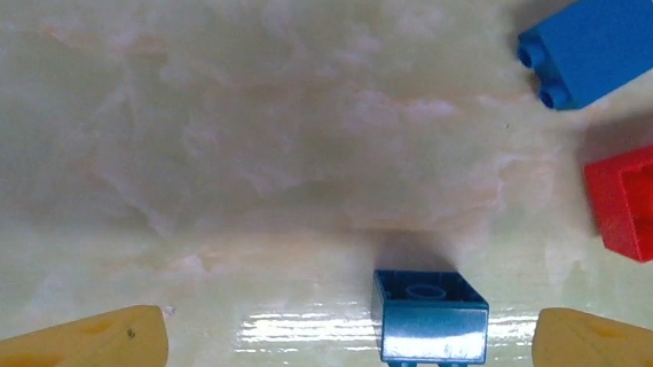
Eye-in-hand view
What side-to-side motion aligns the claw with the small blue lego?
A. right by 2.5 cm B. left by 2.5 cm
A
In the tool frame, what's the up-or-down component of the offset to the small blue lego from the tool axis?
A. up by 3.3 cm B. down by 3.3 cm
B
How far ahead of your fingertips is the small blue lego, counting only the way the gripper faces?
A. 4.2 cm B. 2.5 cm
B
